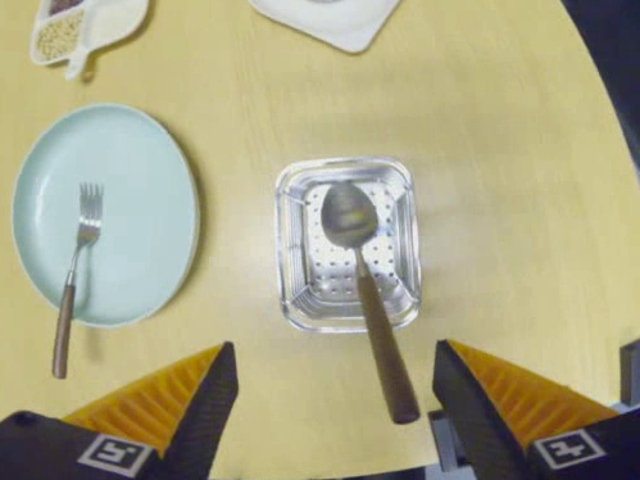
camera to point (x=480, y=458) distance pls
Approx. 3.5 inches
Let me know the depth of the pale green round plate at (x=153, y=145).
Approx. 12.4 inches
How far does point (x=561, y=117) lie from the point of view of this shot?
Approx. 11.4 inches
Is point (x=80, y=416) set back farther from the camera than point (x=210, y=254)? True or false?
False
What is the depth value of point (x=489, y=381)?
Approx. 4.3 inches
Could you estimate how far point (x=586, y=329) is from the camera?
Approx. 11.0 inches
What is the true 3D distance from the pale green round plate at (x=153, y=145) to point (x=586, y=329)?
Approx. 15.6 inches
